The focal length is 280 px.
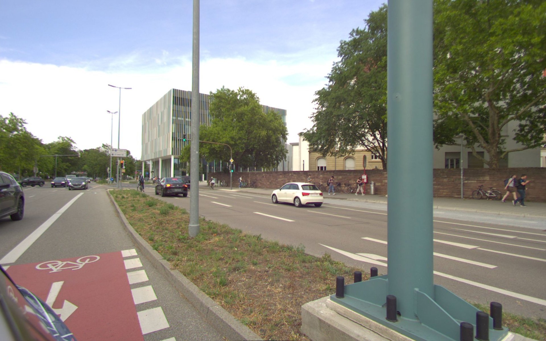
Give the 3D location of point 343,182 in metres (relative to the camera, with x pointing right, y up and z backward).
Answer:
(7.49, -1.27, -28.31)

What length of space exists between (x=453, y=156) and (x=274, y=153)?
2525 centimetres

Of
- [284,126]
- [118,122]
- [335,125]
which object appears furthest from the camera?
[284,126]

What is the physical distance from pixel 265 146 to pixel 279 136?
300 cm

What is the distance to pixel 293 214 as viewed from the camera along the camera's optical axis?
42.0ft

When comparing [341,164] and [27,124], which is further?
[27,124]

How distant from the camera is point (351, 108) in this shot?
865 inches

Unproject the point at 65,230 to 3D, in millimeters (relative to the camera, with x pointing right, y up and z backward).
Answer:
(-5586, -1623, -7812)

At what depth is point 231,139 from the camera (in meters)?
38.9

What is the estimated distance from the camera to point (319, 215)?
1250 cm

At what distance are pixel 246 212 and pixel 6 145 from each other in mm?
61789

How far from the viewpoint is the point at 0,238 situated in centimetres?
678

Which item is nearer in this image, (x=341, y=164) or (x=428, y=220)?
(x=428, y=220)

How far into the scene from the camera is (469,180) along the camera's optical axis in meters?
20.7

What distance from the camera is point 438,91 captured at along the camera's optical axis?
2081 mm

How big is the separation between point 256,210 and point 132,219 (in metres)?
5.97

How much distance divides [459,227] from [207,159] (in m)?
36.3

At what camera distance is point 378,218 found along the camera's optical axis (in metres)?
12.1

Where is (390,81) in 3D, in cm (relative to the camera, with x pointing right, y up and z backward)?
(97, 68, -226)

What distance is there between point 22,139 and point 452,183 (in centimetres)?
6655

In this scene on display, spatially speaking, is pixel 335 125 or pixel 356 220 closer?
pixel 356 220

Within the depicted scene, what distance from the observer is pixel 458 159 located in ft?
102

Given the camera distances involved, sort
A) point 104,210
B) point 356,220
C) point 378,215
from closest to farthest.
point 356,220
point 104,210
point 378,215
